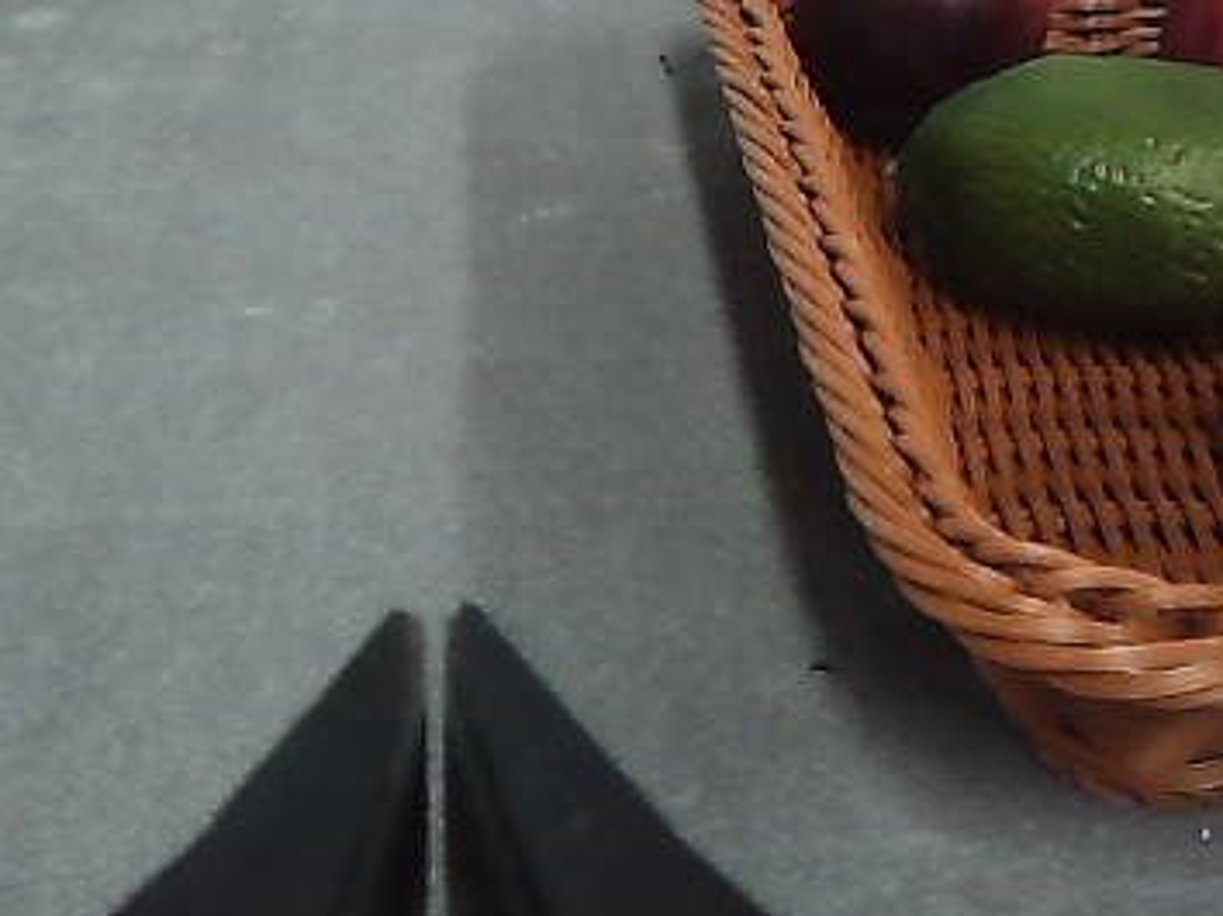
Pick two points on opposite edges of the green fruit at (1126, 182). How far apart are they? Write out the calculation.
True span ≈ 5.5 cm
Edge pixels: (1126, 57), (1126, 326)
Span in the image = 326 - 57 = 269 px
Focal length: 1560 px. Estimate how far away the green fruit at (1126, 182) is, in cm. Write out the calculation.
Distance = focal length × true span / span in the image = 1560 × 5.5 / 269 = 31.9 cm
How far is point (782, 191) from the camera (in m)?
0.294
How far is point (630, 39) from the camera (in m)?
0.490
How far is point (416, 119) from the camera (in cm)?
45.3
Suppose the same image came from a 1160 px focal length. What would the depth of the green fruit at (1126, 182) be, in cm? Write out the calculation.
Distance = focal length × true span / span in the image = 1160 × 5.5 / 269 = 23.7 cm
